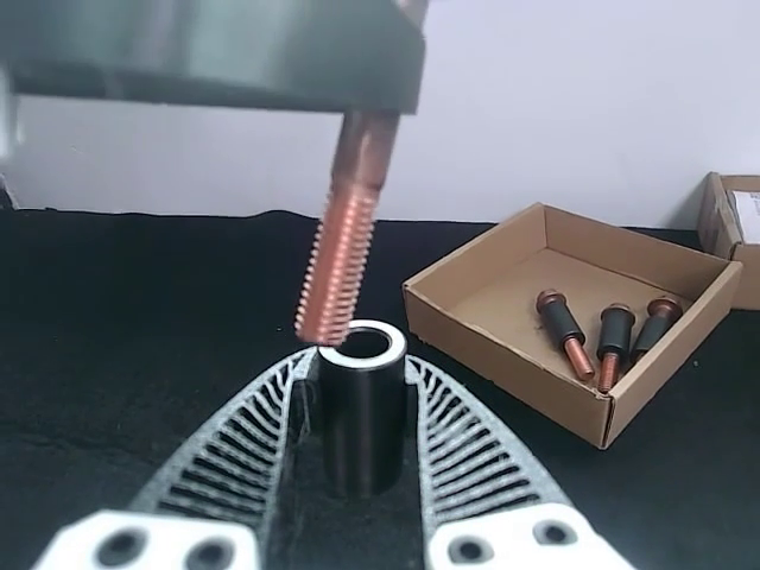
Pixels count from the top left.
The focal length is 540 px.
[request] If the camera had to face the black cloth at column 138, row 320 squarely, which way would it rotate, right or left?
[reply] left
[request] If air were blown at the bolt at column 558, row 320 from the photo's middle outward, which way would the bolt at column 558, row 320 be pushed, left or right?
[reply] right
